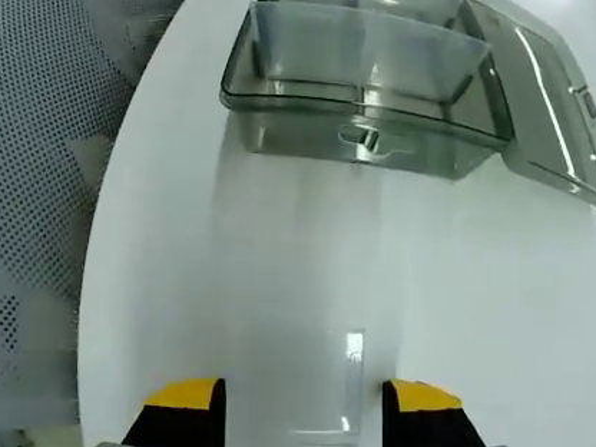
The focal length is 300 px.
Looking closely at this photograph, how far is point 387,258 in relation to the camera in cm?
12.9

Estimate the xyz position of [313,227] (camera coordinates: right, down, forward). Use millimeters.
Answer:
(7, 2, 133)

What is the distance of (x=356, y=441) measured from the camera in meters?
0.106

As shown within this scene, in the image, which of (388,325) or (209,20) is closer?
(388,325)

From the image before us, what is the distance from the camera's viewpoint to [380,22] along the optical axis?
0.108 metres

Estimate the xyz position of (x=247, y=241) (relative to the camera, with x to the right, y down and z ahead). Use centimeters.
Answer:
(-2.2, 0.8, 13.2)

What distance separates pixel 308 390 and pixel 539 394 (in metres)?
0.131

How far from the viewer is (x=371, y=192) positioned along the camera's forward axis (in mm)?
137

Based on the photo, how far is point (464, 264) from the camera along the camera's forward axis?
12.7 centimetres

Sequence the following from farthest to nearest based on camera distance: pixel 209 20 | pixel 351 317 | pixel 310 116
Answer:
1. pixel 209 20
2. pixel 351 317
3. pixel 310 116

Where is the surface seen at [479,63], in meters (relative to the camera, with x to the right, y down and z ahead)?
(0.087, -0.080, 0.113)

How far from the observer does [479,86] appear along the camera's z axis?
4.66 inches

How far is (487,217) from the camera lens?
0.134 meters

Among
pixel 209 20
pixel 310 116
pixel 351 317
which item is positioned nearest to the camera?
pixel 310 116

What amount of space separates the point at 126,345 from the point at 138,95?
0.143 m

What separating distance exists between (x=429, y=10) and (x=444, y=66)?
0.093 m

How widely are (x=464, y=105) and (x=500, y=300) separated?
3.95 inches

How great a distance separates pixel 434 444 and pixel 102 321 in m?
0.148

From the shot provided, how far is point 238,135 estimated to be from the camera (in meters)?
0.146

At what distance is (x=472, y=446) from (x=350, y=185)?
0.115m

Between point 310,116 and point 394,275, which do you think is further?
point 394,275

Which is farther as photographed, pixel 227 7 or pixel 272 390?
pixel 227 7

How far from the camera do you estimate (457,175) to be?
13.3cm
